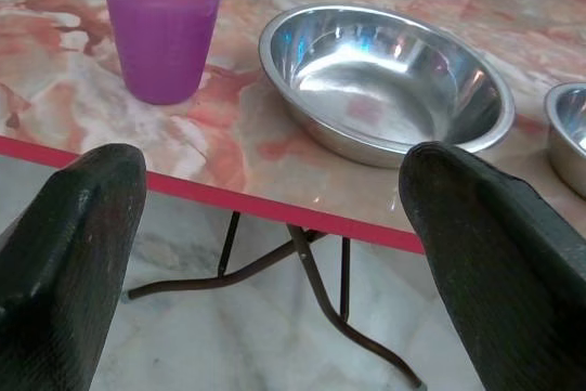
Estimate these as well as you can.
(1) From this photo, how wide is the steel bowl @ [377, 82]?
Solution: Something like 6.5 inches.
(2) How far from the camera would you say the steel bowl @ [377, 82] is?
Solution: About 13.6 inches from the camera.
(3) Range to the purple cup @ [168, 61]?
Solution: Around 10.8 inches.
